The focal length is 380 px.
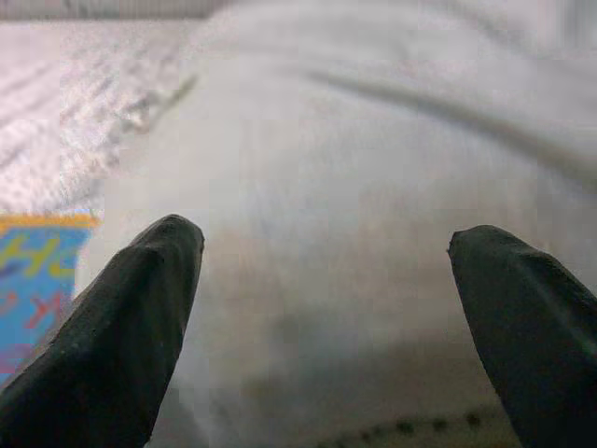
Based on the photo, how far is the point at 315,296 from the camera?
115 mm

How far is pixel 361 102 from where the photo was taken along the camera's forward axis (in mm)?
127

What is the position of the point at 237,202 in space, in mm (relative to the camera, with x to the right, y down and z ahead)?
(-20, -6, 124)

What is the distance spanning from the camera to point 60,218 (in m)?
0.319

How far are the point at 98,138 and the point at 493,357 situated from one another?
1.578 ft

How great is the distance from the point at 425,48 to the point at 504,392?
11.0 centimetres

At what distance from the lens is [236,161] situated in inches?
5.19

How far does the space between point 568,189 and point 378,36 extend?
8.8cm

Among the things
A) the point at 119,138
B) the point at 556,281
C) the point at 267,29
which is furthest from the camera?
the point at 119,138

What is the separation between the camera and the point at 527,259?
0.247ft

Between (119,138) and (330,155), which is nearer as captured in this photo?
(330,155)

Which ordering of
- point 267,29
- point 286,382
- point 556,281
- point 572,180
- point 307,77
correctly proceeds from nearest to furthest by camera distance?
point 556,281 → point 572,180 → point 286,382 → point 307,77 → point 267,29

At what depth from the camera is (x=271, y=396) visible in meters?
0.125

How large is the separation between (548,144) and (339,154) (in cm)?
5.8

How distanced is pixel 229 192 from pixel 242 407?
7.2cm

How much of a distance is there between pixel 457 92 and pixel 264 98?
70 mm

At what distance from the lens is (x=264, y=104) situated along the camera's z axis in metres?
0.145

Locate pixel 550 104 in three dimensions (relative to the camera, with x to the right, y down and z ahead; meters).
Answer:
(0.070, -0.033, 0.106)

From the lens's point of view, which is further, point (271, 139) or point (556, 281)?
point (271, 139)

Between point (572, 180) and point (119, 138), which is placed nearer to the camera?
point (572, 180)

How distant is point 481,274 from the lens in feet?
0.289

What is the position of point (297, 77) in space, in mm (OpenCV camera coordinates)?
(-1, -56, 148)

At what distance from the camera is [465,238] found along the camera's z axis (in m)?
0.098
